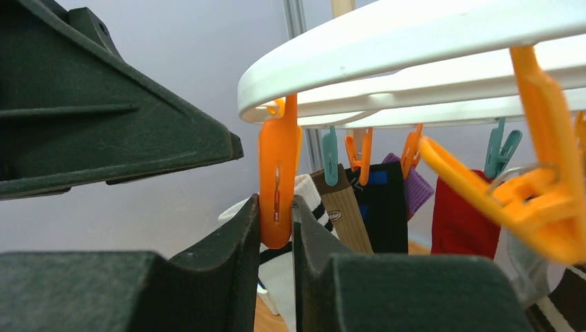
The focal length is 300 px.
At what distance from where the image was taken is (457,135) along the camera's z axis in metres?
0.54

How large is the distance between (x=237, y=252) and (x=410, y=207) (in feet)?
1.03

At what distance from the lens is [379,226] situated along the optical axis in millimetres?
361

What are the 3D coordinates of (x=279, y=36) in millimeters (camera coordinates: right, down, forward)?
(-25, -293, 680)

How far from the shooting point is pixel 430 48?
68 mm

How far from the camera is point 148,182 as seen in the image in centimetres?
56.5

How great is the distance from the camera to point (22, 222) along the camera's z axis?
0.46 metres

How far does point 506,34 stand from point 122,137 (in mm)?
111

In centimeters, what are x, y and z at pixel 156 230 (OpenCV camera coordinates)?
(-26.8, 13.3, 59.3)

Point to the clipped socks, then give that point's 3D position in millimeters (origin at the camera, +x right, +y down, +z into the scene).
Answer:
[383, 207], at (110, 52, 352)

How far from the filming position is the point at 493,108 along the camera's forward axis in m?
0.23

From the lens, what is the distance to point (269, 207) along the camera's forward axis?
12.7 cm

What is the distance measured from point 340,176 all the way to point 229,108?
0.40 m

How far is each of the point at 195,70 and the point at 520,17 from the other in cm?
58.6

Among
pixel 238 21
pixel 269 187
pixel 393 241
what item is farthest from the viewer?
pixel 238 21

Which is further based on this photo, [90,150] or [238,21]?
[238,21]

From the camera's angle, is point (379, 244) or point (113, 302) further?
point (379, 244)

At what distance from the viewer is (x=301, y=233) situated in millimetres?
96
